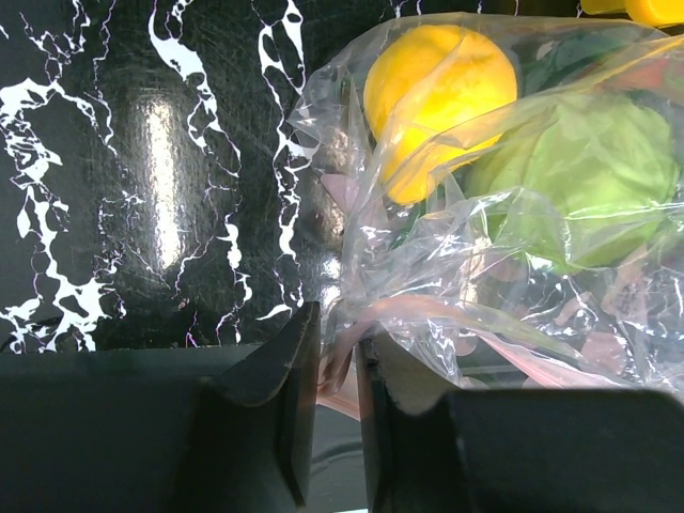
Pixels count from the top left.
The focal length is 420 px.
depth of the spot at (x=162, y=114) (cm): 22.5
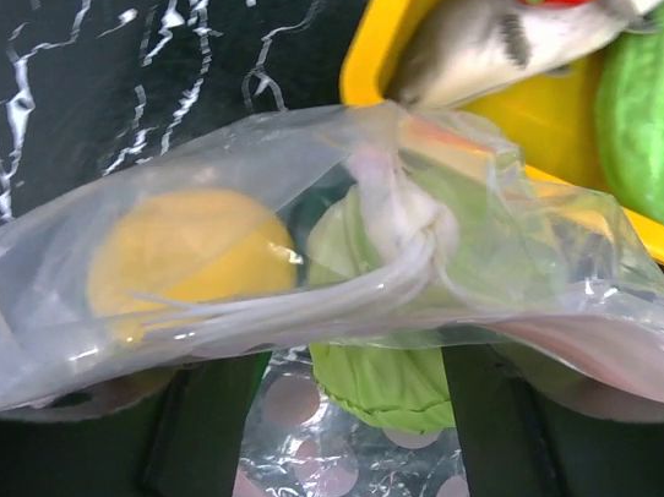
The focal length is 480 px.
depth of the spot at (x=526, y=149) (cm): 22.4
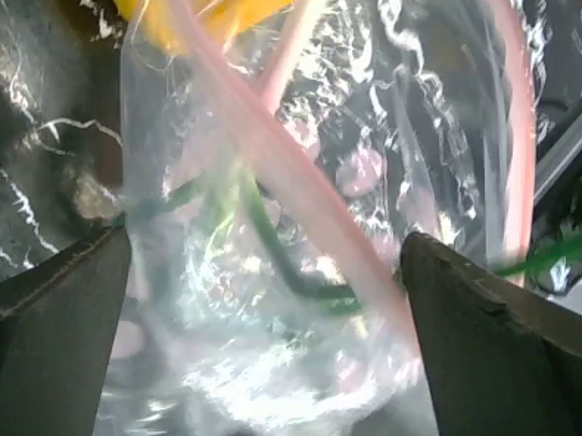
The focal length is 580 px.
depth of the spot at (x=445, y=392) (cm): 12.0
